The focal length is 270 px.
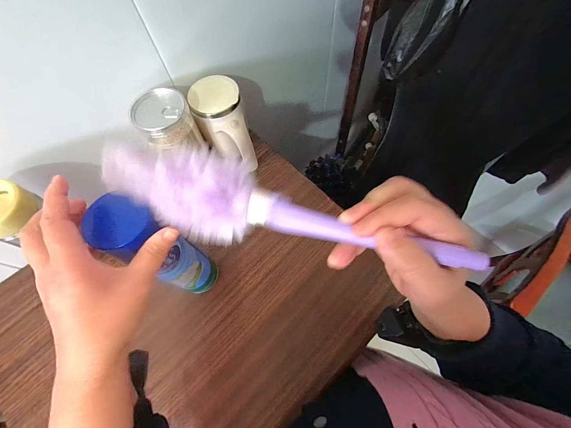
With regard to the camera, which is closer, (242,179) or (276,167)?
(242,179)

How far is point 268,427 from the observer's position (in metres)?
0.370

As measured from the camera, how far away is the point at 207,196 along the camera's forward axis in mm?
222

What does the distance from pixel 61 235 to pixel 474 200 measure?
1.673 meters

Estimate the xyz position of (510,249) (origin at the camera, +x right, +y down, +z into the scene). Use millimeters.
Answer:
(1246, 199, 1481)

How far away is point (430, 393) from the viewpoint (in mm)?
257

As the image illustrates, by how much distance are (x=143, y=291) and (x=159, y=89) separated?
1.046 feet

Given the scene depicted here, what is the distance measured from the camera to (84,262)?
21.0cm

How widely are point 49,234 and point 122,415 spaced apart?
6.01 inches

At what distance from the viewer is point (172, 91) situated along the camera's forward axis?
0.407m

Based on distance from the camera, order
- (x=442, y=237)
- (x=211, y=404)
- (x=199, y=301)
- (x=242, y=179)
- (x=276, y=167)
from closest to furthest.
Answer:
(x=442, y=237), (x=242, y=179), (x=211, y=404), (x=199, y=301), (x=276, y=167)

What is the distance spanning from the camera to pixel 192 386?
39.0 centimetres

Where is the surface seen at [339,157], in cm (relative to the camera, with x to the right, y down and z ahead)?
(15.2, -15.8, 74.9)

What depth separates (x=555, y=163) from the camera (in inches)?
23.23

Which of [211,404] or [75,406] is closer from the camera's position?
[75,406]

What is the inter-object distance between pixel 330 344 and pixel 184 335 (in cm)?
22.7

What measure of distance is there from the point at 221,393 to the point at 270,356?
0.274 ft

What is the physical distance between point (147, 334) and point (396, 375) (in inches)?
14.34

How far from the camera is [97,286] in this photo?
208mm

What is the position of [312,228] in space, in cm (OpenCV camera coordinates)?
(2.1, 1.1, 21.2)

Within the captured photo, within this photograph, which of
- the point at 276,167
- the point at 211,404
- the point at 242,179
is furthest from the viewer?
the point at 276,167

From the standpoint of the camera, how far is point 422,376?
0.301m
